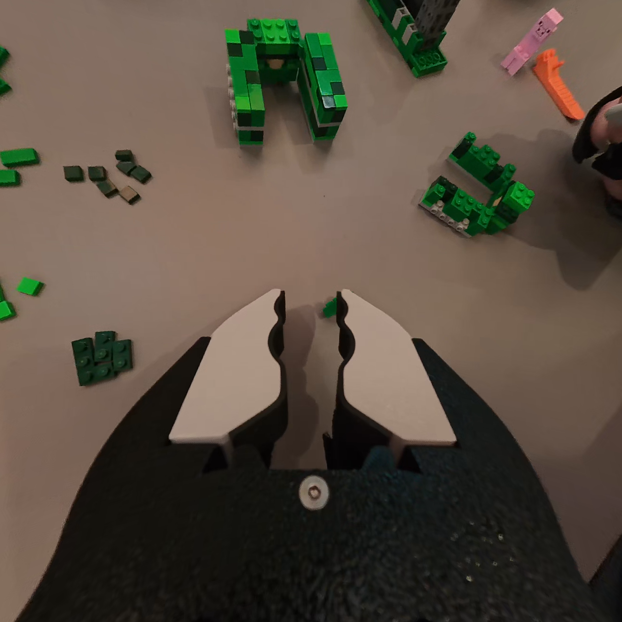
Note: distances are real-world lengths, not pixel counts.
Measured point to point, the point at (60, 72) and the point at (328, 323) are 231mm apart.
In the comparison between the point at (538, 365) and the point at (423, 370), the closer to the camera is the point at (423, 370).
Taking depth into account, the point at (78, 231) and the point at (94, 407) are 99mm apart.
